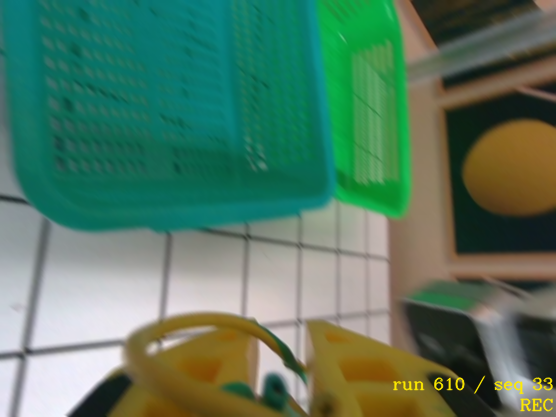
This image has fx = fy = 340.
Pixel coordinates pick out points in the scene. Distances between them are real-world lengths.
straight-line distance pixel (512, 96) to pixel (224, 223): 0.674 m.
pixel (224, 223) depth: 0.234 m.
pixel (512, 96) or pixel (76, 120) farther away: Pixel (512, 96).
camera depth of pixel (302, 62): 0.342 m.
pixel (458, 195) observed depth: 0.676 m.
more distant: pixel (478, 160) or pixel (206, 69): Pixel (478, 160).
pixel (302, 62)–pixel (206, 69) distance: 0.104 m.
